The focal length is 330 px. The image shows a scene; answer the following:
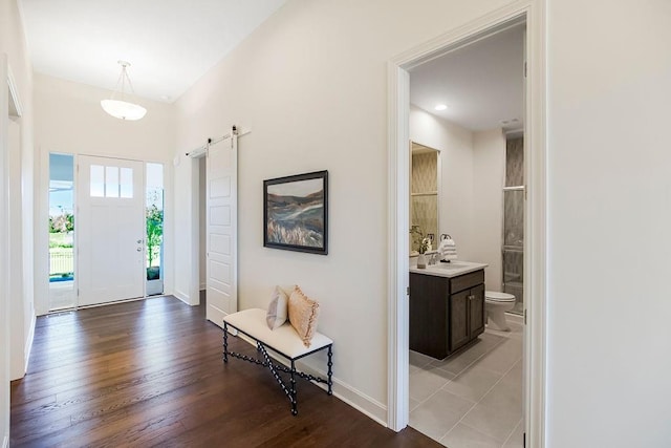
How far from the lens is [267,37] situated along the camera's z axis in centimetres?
333

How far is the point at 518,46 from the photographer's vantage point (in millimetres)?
2666

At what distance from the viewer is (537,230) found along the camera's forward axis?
151 centimetres

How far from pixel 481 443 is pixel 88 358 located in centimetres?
346

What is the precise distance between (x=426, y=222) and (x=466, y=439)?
2.67m

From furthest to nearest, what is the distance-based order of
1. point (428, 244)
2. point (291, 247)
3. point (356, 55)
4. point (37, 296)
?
point (37, 296)
point (428, 244)
point (291, 247)
point (356, 55)

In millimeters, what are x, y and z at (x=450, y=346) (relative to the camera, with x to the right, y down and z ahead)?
(1093, 1168, 3154)

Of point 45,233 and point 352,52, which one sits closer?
point 352,52

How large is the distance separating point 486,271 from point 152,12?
5.21 metres

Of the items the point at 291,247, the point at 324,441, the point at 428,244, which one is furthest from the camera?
the point at 428,244

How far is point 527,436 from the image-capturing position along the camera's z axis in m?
1.58

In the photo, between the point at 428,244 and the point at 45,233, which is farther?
the point at 45,233

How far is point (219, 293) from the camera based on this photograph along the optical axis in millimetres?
4160

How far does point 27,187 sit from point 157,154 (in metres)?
2.10

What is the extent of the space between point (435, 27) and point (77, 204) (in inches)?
212

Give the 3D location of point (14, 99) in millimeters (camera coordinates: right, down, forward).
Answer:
(-2430, -944, 2506)

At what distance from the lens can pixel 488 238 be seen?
4.95 metres

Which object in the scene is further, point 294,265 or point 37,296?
point 37,296

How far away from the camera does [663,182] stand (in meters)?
1.25

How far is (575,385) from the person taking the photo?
4.77 feet

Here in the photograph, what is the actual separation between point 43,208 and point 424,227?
203 inches

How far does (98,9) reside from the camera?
3.17 meters

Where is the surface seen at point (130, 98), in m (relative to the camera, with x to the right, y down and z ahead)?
(-3.28, -2.01, 5.30)
